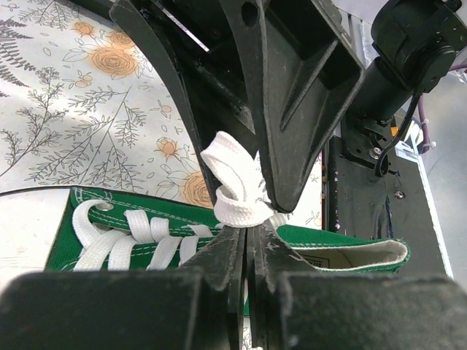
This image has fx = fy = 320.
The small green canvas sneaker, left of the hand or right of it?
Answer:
left
